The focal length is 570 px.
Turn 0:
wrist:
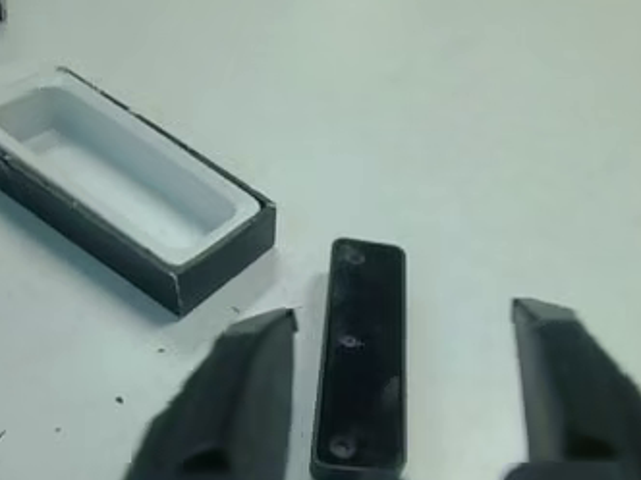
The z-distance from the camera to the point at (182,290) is 18.8cm.
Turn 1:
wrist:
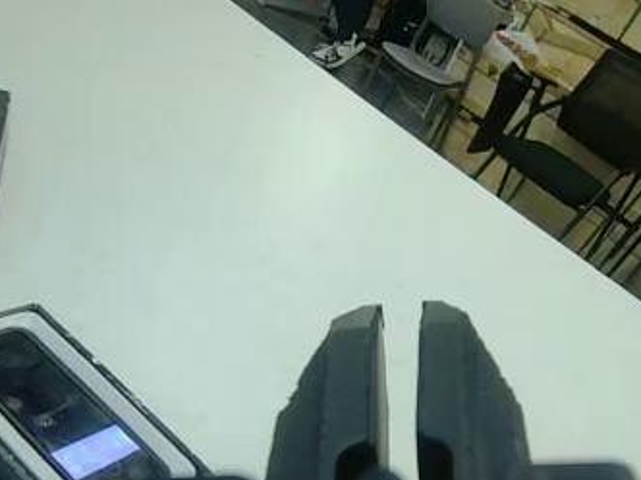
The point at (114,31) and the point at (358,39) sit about 293.4cm from each other.
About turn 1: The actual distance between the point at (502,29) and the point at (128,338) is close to 292.9cm.
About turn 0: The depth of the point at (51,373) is 17.8cm.
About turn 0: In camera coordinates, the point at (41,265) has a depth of 20.6cm.
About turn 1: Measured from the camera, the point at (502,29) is 284.3cm away.
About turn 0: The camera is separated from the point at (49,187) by 20.3cm.
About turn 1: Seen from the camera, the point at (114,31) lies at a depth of 61.2cm.
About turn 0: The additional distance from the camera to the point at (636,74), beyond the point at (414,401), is 17.5cm.
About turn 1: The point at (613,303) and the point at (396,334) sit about 30.5cm from each other.
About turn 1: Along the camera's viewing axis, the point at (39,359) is 22.5cm out.
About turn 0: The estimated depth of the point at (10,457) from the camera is 15.9cm.
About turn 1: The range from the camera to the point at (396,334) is 36.1cm.
